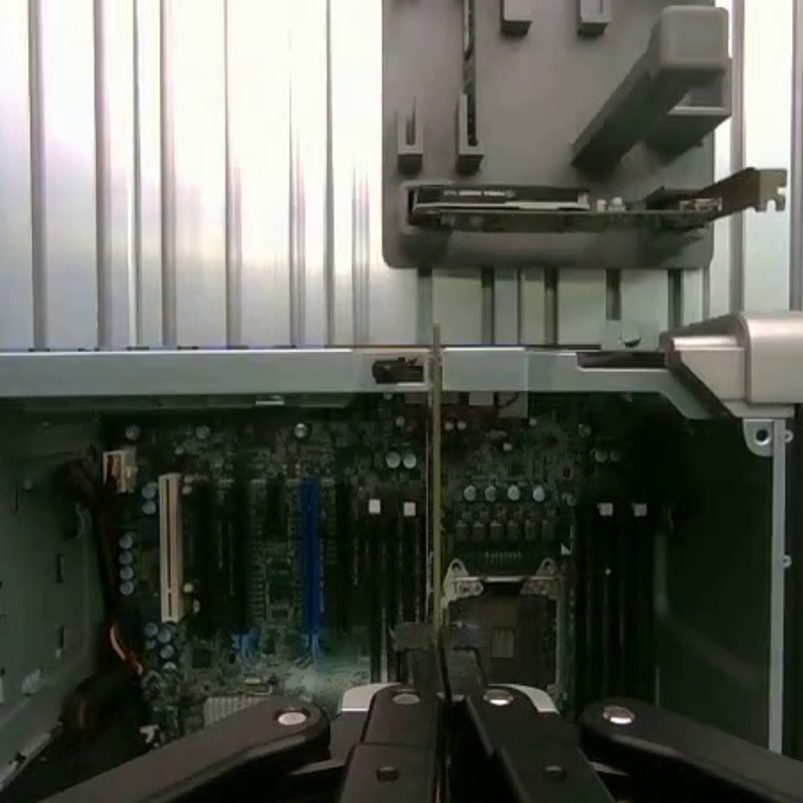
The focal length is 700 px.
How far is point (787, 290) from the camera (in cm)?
44.5
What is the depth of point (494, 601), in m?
0.424
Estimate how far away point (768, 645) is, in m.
0.286
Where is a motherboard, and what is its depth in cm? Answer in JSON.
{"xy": [272, 546], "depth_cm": 42.1}
